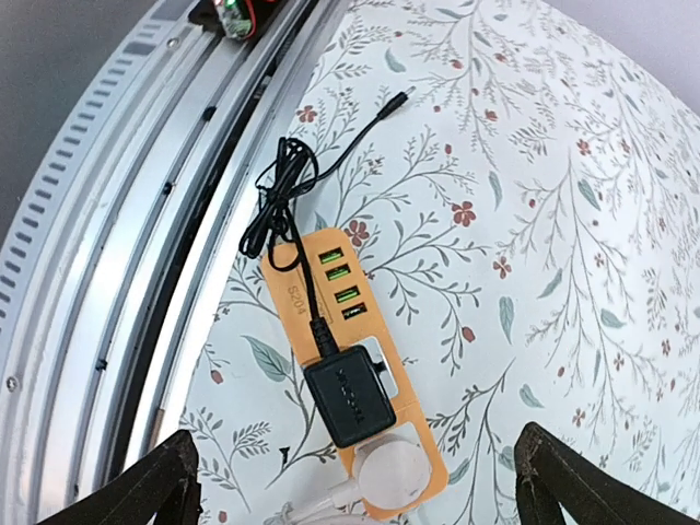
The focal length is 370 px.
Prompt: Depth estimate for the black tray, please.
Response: No black tray in view

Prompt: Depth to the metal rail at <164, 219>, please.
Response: Approximately 0.213 metres

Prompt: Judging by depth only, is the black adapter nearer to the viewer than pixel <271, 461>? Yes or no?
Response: Yes

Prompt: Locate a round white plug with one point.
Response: <392, 473>

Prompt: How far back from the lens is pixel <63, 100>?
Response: Approximately 0.216 metres

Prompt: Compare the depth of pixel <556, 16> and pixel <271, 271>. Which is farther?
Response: Pixel <556, 16>

